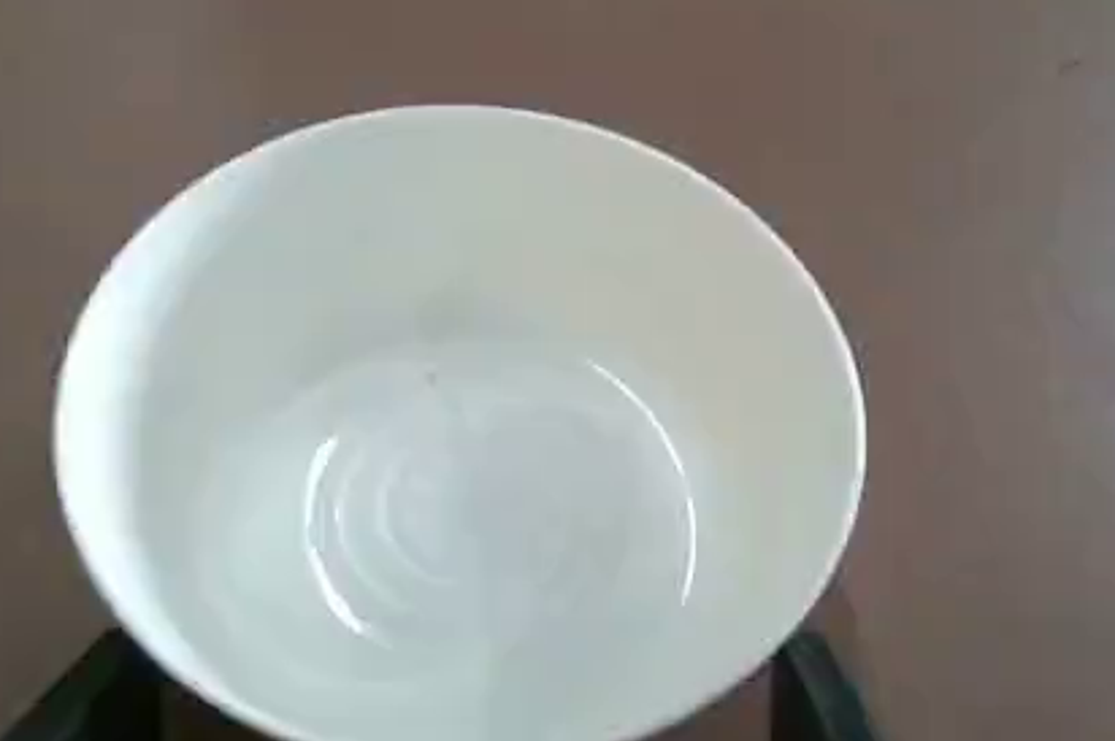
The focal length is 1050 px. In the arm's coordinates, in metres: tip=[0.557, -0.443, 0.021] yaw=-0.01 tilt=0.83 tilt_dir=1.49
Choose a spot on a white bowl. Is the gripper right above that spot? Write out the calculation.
White bowl: at (458, 420)
Going straight down, the gripper lands at: (470, 661)
Error right in the image ~ -0.003 m
Error up in the image ~ 0.040 m
Image right, in the arm's axes = (cos(yaw), sin(yaw)) = (cos(-0.01), sin(-0.01)) = (1.000, -0.010)
Image up, in the arm's axes = (-sin(yaw), cos(yaw)) = (0.010, 1.000)
Move = error right * image right + error up * image up = -0.003 * (1.000, -0.010) + 0.040 * (0.010, 1.000) = (-0.003, 0.040) m
New position = tip + move = (0.557, -0.443) + (-0.003, 0.040) = (0.554, -0.403) m
Length of the move = sqrt((-0.003)**2 + 0.040**2) = 0.040 m
Lined up (within 0.02 m)? 0.040 >= 0.02, so no
